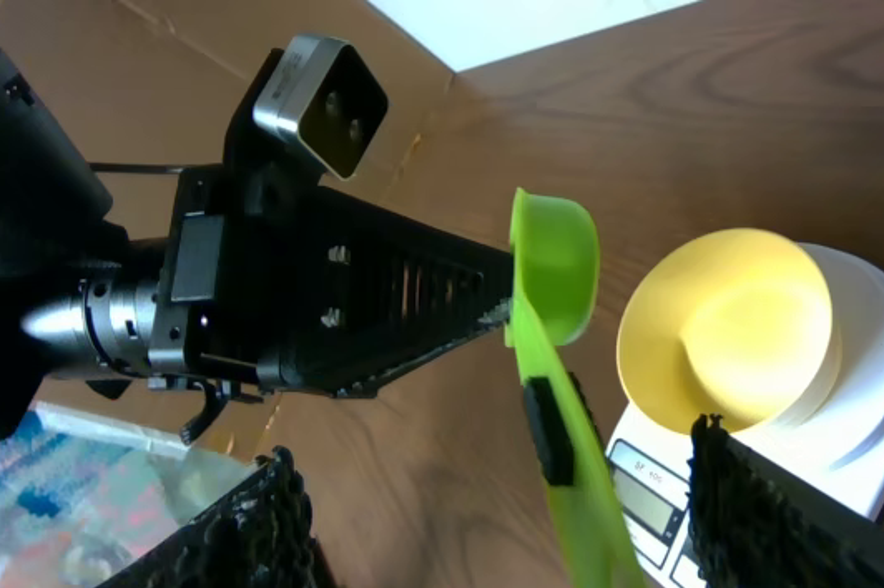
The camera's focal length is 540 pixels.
How far in the gripper's pointing direction does the scale @ x=843, y=449 lie beyond the fingertips?
13.6 cm

The pale yellow round bowl @ x=728, y=341: left or right of the hand?
right

How far in front of the tool tip does the pale yellow round bowl @ x=728, y=341 sit along the tool axis, ignoring sideways offset?
20.9 cm

You're trying to reach the scale @ x=843, y=449. Move left or right?
right

